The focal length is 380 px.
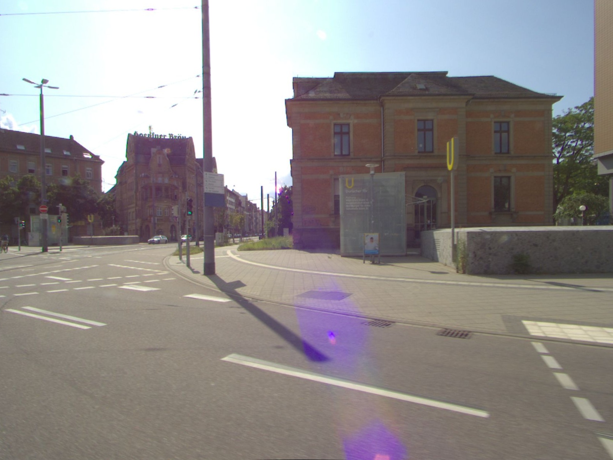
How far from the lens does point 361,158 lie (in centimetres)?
2891

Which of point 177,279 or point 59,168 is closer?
point 177,279

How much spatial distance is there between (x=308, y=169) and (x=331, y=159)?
1.91m

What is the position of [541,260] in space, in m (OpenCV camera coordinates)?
(7.31, 0.92, 11.83)

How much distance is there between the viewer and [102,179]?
245ft

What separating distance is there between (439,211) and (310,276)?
18558 millimetres

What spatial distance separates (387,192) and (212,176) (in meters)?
9.58

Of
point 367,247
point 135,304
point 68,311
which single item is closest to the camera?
point 68,311

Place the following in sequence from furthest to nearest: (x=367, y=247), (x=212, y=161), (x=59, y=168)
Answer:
(x=59, y=168) > (x=367, y=247) > (x=212, y=161)

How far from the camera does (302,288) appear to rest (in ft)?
34.7

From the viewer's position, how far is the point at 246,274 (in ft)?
45.9

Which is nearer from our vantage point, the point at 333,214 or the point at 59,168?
the point at 333,214

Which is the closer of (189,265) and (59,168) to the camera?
(189,265)

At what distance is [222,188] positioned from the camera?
48.4 ft

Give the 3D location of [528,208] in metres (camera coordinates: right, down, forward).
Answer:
(17.00, -1.58, 29.25)

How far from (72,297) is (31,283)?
3.51 m

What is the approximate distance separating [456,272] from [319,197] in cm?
1699

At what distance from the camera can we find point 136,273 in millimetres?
15118

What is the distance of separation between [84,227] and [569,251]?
79368mm

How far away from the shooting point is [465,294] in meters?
9.18

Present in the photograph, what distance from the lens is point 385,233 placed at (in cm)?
1984

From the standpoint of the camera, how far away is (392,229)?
21526 mm

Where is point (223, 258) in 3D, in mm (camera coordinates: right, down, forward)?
(-4760, 1585, 21556)
